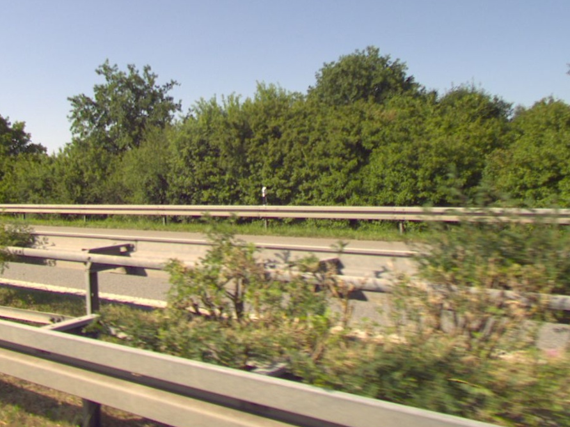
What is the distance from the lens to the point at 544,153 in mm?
16497

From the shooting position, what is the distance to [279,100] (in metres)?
26.0

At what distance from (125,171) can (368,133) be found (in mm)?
13243

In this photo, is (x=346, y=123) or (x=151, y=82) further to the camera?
(x=151, y=82)

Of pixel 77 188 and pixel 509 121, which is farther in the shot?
pixel 77 188

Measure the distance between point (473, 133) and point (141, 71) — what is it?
30.6 metres

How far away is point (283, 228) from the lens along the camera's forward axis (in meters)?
17.6

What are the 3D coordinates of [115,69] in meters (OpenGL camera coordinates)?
(-12.40, 10.26, -45.14)

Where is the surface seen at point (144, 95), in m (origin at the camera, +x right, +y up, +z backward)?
(-10.17, 8.31, -45.10)

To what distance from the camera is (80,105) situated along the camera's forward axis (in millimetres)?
43927

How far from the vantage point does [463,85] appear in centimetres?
4080

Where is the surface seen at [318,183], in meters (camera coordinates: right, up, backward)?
(0.98, 0.91, -19.89)

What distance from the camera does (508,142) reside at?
65.3 feet

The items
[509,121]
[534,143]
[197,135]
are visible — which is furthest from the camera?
[197,135]

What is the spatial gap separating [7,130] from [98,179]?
1992 inches

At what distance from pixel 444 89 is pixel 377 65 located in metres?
7.49

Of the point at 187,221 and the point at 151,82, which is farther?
the point at 151,82

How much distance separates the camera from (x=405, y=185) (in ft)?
59.4

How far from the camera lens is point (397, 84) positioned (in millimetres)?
36956

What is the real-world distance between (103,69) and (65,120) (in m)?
4.64

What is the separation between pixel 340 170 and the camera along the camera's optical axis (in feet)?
63.2

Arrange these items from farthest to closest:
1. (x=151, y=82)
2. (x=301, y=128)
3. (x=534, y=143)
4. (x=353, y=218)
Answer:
(x=151, y=82), (x=301, y=128), (x=534, y=143), (x=353, y=218)

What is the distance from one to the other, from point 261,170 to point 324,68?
18.6 metres
